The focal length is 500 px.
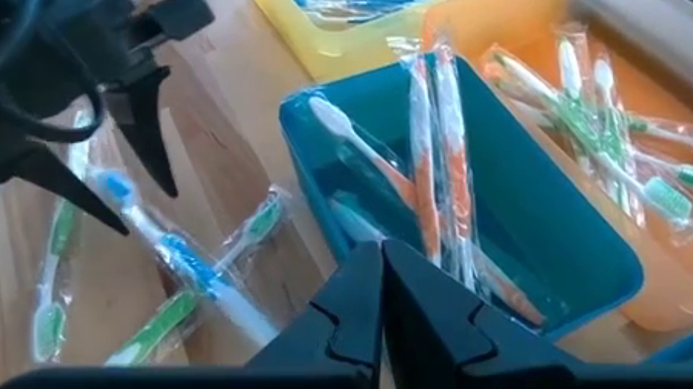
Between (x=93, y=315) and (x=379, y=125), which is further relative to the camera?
(x=379, y=125)

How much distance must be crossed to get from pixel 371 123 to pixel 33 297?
232 millimetres

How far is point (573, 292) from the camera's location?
280 millimetres

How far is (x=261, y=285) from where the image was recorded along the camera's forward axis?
0.300m

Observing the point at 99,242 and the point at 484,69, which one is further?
the point at 484,69

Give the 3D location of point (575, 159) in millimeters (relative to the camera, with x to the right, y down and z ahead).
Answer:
(157, -24, 342)

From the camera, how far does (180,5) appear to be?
26.4 centimetres

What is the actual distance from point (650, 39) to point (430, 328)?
16.65 inches

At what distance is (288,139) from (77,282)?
15.5 centimetres

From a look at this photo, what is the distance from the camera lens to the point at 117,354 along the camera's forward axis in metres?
0.270

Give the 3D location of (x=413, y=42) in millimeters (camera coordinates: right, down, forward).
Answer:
(41, -93, 301)

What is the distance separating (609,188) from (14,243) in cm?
38.2

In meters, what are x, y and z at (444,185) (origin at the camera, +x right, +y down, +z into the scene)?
(0.055, -0.005, 0.281)

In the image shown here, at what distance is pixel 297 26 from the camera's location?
372 millimetres

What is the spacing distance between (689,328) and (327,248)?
0.673 feet

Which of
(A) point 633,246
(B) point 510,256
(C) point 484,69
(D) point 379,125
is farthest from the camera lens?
(C) point 484,69

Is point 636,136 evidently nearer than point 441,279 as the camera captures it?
No

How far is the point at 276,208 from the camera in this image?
322 mm

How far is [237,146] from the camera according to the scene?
1.184 feet

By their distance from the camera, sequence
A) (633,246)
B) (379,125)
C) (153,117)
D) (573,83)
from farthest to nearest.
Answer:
(573,83), (379,125), (153,117), (633,246)

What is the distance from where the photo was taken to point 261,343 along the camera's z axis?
279 millimetres

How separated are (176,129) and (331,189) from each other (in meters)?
0.133

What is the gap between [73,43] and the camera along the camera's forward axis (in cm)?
21.9
